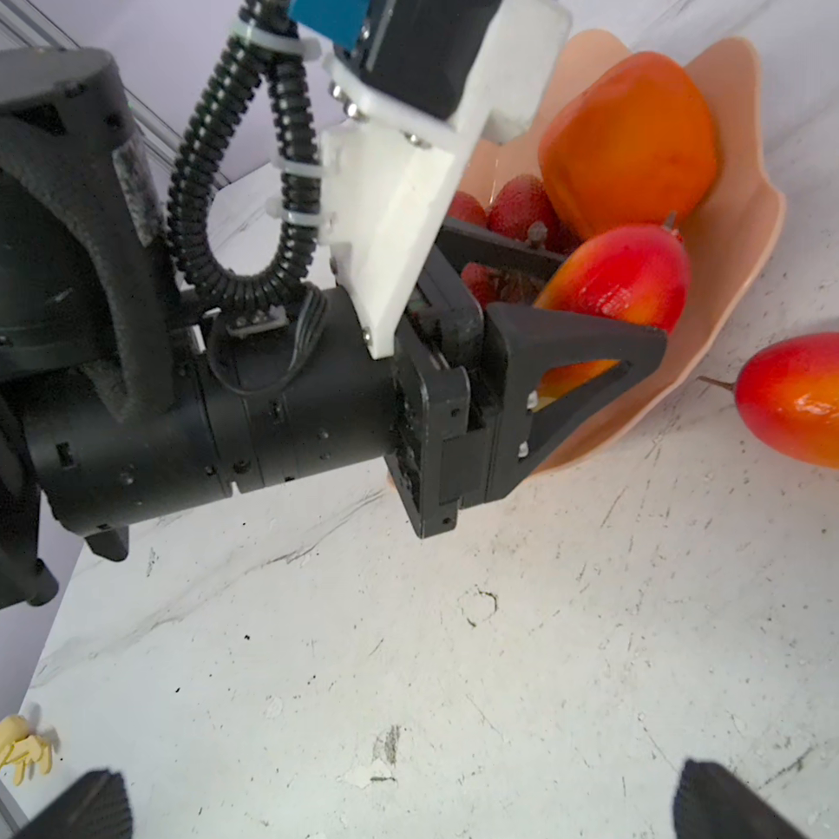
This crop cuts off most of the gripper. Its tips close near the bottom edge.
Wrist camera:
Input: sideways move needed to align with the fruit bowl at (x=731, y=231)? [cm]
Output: 14.6 centimetres right
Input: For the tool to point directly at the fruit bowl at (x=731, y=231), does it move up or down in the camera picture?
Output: Up
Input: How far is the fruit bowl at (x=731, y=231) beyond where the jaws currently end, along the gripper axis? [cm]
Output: 19.8 centimetres
